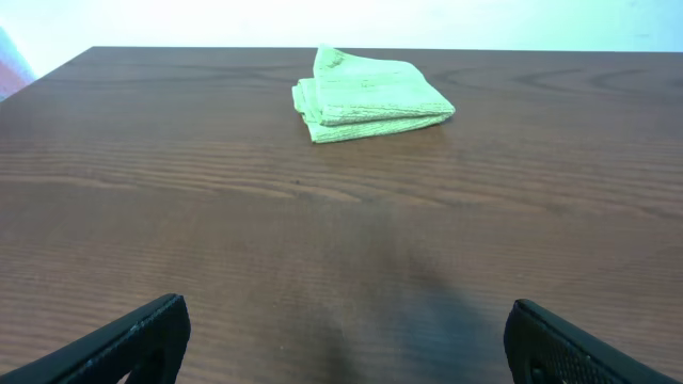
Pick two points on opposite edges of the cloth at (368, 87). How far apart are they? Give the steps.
Actual span ≈ 15.3 cm
Edge pixels: (294, 98), (425, 79)
Apparent span = sqrt((425 - 294)^2 + (98 - 79)^2) = 132 px
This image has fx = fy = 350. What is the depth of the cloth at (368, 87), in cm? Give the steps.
Distance = focal length * actual span / apparent span = 350 * 15.3 / 132 = 40.6 cm
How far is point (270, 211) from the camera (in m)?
0.307
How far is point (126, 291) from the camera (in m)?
0.254
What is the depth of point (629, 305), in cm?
23.3
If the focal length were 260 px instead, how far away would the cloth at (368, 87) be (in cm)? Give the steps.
Distance = focal length * actual span / apparent span = 260 * 15.3 / 132 = 30.1 cm
